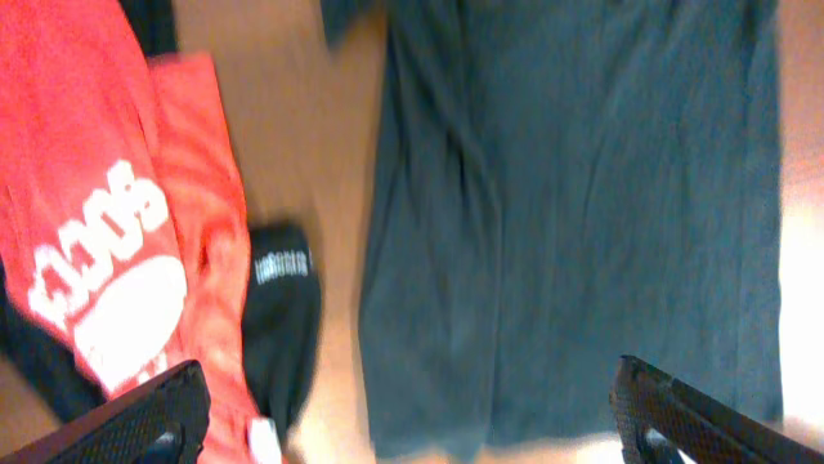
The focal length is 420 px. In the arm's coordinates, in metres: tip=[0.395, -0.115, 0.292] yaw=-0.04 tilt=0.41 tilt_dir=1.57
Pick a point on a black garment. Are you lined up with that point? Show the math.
Black garment: at (573, 245)
Going straight down, the gripper lands at: (418, 254)
Gap right in the picture ≈ 0.148 m
Gap up in the picture ≈ 0.011 m
Picture right, in the arm's axes = (cos(yaw), sin(yaw)) = (cos(-0.04), sin(-0.04)) = (0.999, -0.040)
Picture up, in the arm's axes = (-sin(yaw), cos(yaw)) = (0.040, 0.999)
Move = gap right × picture right + gap up × picture up = 0.148 × (0.999, -0.040) + 0.011 × (0.040, 0.999) = (0.148, 0.005) m
Goal = tip + move = (0.395, -0.115) + (0.148, 0.005) = (0.543, -0.110) m
Distance to move = √(0.148² + 0.005²) = 0.148 m
Lined up (within 0.02 m)? 0.148 ≥ 0.02, so no
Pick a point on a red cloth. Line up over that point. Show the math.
Red cloth: at (124, 233)
Going straight down, the gripper lands at: (418, 254)
Gap right in the picture ≈ -0.262 m
Gap up in the picture ≈ 0.019 m
Picture right, in the arm's axes = (cos(yaw), sin(yaw)) = (cos(-0.04), sin(-0.04)) = (0.999, -0.040)
Picture up, in the arm's axes = (-sin(yaw), cos(yaw)) = (0.040, 0.999)
Move = gap right × picture right + gap up × picture up = -0.262 × (0.999, -0.040) + 0.019 × (0.040, 0.999) = (-0.261, 0.029) m
Goal = tip + move = (0.395, -0.115) + (-0.261, 0.029) = (0.134, -0.086) m
Distance to move = √((-0.261)² + 0.029²) = 0.263 m
Lined up before moving (within 0.02 m)? 0.263 ≥ 0.02, so no
